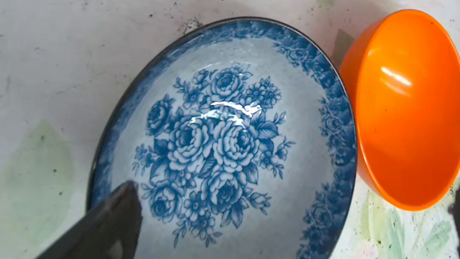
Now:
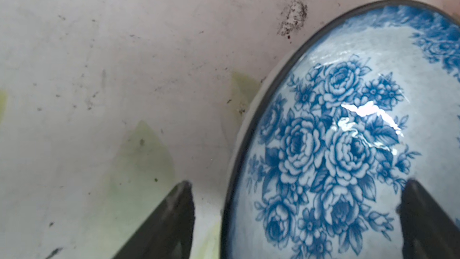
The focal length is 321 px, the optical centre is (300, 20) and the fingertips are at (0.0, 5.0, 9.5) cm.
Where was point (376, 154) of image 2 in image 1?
[259, 145]
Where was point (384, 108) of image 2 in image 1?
[266, 107]
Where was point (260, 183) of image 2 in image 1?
[147, 168]
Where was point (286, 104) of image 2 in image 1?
[175, 103]
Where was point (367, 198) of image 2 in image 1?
[250, 182]
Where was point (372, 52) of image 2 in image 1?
[250, 60]
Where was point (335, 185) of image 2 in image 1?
[222, 172]
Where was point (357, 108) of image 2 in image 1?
[243, 107]
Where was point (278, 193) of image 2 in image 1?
[166, 178]
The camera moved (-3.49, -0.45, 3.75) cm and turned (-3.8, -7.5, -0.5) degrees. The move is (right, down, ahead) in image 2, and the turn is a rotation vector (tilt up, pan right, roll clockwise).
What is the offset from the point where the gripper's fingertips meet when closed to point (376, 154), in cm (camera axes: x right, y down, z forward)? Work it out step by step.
Same point in image 1: (259, 145)
Lens distortion: small
Without the rotation = (259, 145) rotated by (3.8, 7.5, 0.5) degrees = (301, 120)
Parallax in x = 301 - 376 = -75 px
Pixels from centre = 301 - 300 = 1 px
Depth = (focal length * move right - pixels from centre * move ahead) / parallax = (321 * (-3.49) - 1 * 3.75) / (-75) = (-1120.29 - 3.75) / (-75) = -1124.04 / (-75) = 15.0 cm
Right of the camera ~ 3.5 cm
Down from the camera ~ 5.8 cm
From the fingertips = (right, down, depth) - fingertips = (3.5, 5.8, 15.0) - (0.0, 5.0, 9.5) = (3.5, 0.8, 5.5) cm
Between the fingers? no
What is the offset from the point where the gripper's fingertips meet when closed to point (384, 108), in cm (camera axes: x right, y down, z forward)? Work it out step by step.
Same point in image 1: (266, 107)
Lens distortion: small
Without the rotation = (266, 107) rotated by (3.8, 7.5, 0.5) degrees = (308, 84)
Parallax in x = 308 - 384 = -76 px
Pixels from centre = 308 - 300 = 8 px
Depth = (focal length * move right - pixels from centre * move ahead) / parallax = (321 * (-3.49) - 8 * 3.75) / (-76) = (-1120.29 - 30) / (-76) = -1150.29 / (-76) = 15.1 cm
Right of the camera ~ 3.9 cm
Down from the camera ~ 3.9 cm
From the fingertips = (right, down, depth) - fingertips = (3.9, 3.9, 15.1) - (0.0, 5.0, 9.5) = (3.9, -1.1, 5.6) cm
Between the fingers? no
